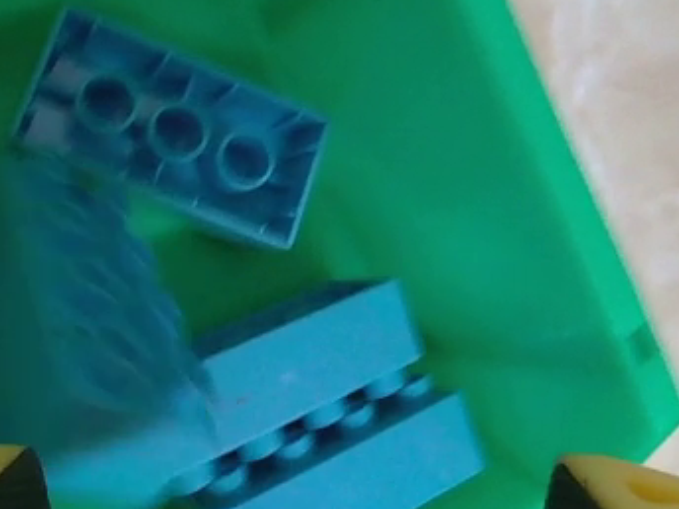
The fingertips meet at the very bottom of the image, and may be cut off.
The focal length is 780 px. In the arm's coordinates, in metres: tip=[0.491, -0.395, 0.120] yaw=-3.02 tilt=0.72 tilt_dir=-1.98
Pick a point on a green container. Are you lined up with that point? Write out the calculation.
Green container: at (498, 121)
Going straight down, the gripper lands at: (128, 408)
Error right in the picture ≈ 0.047 m
Error up in the picture ≈ 0.055 m
Picture right, in the arm's axes = (cos(yaw), sin(yaw)) = (cos(-3.02), sin(-3.02)) = (-0.993, -0.121)
Picture up, in the arm's axes = (-sin(yaw), cos(yaw)) = (0.121, -0.993)
Move = error right * picture right + error up * picture up = 0.047 * (-0.993, -0.121) + 0.055 * (0.121, -0.993) = (-0.040, -0.060) m
Target = tip + move = (0.491, -0.395) + (-0.040, -0.060) = (0.451, -0.455) m
Length of the move = sqrt((-0.040)^2 + (-0.060)^2) = 0.072 m
Lined up (within 0.02 m)? 0.072 >= 0.02, so no
